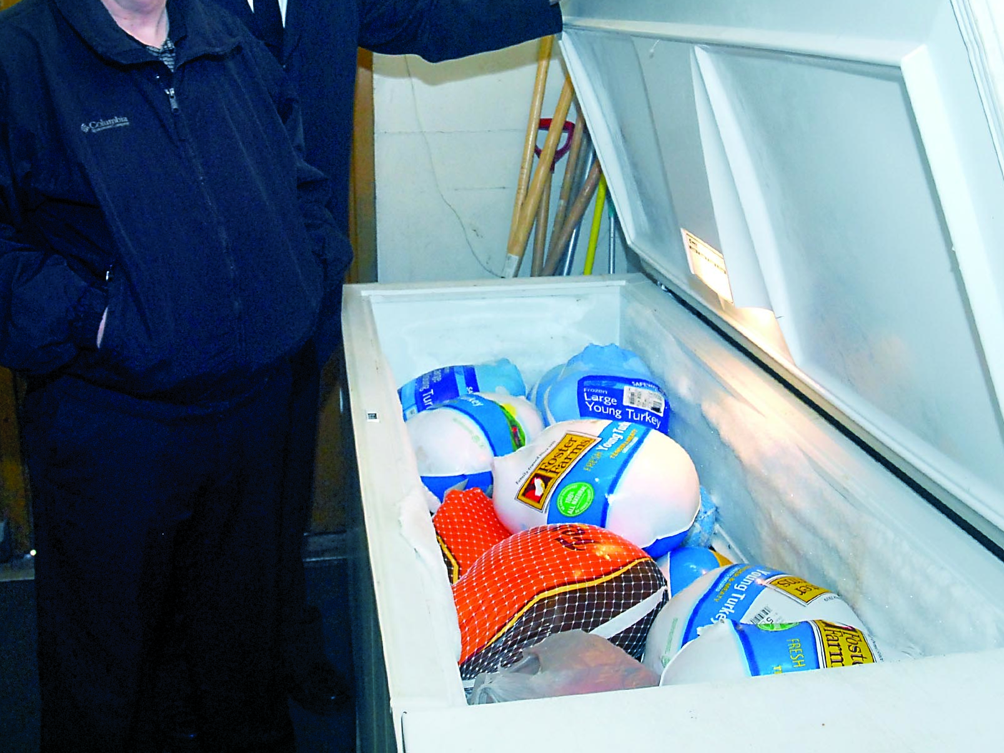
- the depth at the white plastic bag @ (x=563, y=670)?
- 5.9 ft
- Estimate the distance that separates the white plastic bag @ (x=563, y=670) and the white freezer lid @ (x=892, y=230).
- 2.2 ft
